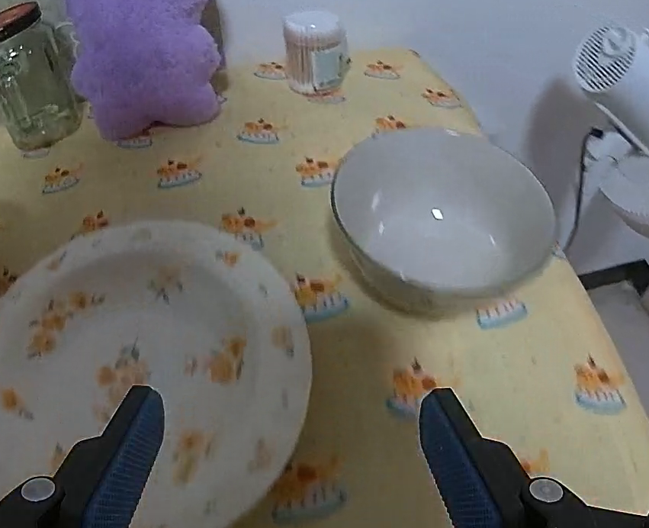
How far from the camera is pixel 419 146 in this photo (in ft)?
0.931

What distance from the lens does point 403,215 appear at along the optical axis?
0.958 ft

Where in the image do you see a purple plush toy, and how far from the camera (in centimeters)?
[140,19], 33.2 centimeters

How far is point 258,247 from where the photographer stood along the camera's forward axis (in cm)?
31.6

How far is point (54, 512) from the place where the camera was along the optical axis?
0.063 meters

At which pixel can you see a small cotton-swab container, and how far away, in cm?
(316, 54), 40.4 cm

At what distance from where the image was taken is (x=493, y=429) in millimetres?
235

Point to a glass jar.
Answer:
[27, 79]

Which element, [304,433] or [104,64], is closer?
[304,433]

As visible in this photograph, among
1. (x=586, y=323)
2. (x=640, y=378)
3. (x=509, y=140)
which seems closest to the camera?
(x=586, y=323)

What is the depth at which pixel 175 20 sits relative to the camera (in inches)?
13.54

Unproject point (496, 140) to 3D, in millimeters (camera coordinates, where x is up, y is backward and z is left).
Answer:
(186, -664, -262)

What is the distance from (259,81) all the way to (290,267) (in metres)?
0.248

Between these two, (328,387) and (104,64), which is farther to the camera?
(104,64)

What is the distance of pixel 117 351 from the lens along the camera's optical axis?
0.859 feet

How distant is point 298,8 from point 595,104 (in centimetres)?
34.6

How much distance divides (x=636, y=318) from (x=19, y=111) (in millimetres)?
1413

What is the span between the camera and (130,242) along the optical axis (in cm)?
28.0

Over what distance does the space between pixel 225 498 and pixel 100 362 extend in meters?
0.125

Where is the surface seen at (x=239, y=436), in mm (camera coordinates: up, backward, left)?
(-81, -207, 39)
